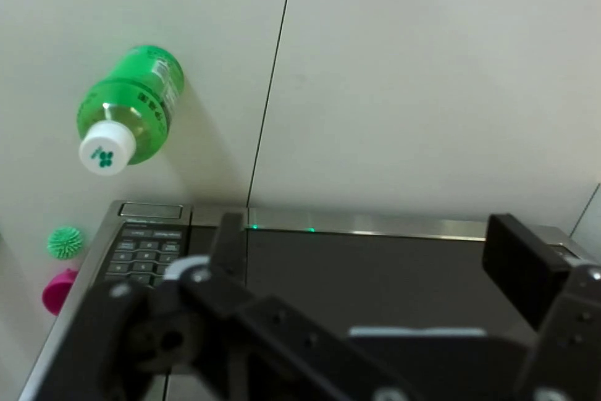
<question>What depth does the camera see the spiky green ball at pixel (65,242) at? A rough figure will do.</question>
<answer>It's roughly 52 centimetres from the lens.</answer>
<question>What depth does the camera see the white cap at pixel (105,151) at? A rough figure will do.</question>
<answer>It's roughly 29 centimetres from the lens.</answer>
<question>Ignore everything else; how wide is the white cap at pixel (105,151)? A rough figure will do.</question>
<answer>Looks like 3 centimetres.</answer>
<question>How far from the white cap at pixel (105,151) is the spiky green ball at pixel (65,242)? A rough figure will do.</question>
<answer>Roughly 29 centimetres.</answer>
